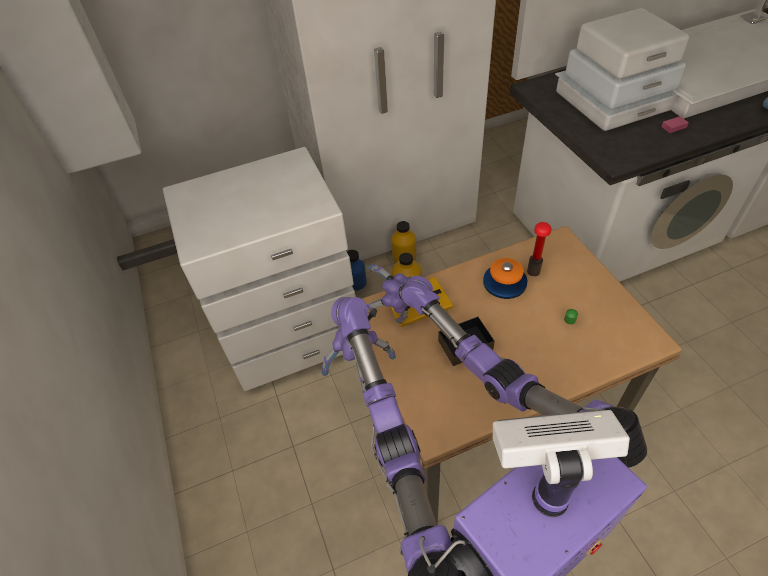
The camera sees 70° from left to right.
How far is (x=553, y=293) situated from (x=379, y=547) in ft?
4.28

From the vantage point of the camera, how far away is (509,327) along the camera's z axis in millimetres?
2027

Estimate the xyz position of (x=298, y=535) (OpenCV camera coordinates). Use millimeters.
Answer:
(-374, 1083, 2416)

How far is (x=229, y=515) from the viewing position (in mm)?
2490

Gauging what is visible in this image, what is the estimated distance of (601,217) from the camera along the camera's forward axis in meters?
2.77

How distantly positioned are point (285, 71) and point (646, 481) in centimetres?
265.5

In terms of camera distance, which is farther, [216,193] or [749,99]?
[749,99]

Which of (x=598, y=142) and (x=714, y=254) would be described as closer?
(x=598, y=142)

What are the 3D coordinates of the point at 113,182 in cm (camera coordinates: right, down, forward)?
(-169.9, -66.3, 346.7)

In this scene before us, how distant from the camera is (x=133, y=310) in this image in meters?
3.04

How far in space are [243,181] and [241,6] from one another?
124.7 centimetres

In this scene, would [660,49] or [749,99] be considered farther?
[749,99]

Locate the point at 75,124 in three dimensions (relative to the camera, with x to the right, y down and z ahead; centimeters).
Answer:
(-142.6, -75.6, 255.2)

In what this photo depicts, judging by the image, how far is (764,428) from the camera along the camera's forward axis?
260.0 cm

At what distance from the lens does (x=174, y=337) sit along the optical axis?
3.16 m

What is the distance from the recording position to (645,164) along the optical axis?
2500mm

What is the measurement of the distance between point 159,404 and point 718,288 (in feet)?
10.33

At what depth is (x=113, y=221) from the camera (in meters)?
3.33

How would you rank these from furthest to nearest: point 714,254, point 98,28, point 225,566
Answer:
1. point 714,254
2. point 98,28
3. point 225,566

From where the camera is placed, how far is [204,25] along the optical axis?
119.37 inches

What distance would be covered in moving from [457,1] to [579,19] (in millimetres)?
795

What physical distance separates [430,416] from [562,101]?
1903 millimetres

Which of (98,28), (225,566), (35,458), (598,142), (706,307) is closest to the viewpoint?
(35,458)
